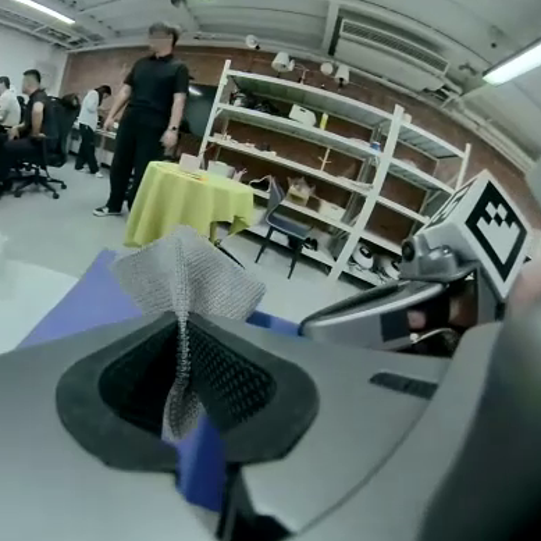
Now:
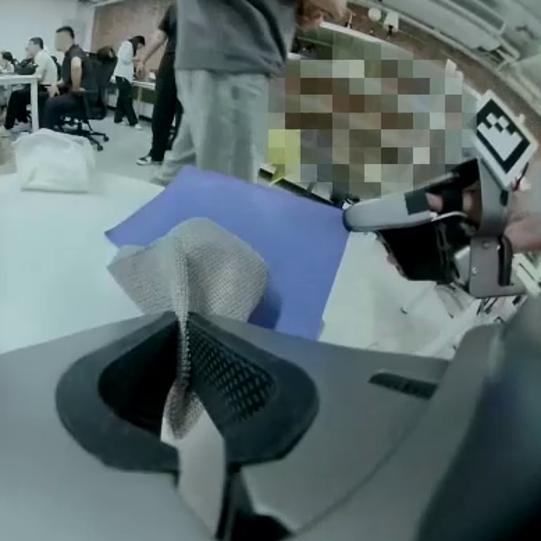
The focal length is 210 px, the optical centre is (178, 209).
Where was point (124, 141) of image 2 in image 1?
[82, 189]
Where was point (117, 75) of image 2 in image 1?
[81, 122]
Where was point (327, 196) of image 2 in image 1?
[285, 242]
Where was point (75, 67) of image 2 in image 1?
[37, 112]
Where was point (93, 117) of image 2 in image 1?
[51, 164]
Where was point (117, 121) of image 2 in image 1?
[78, 168]
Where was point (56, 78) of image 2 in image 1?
[18, 120]
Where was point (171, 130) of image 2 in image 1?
[131, 179]
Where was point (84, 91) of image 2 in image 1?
[43, 136]
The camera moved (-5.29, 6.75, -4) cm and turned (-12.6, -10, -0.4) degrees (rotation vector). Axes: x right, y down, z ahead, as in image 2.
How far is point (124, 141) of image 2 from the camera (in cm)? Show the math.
In image 1: (82, 189)
Lens distortion: small
With the camera's turn undone = (82, 189) rotated by (12.6, 10, 0.4) degrees = (121, 143)
Shift in x = 121 - 124 = -3 px, too small to triangulate
Depth ≈ 252.6 cm
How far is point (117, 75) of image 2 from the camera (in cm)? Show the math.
In image 1: (81, 122)
Lens distortion: too large to triangulate
Depth ≈ 279.8 cm
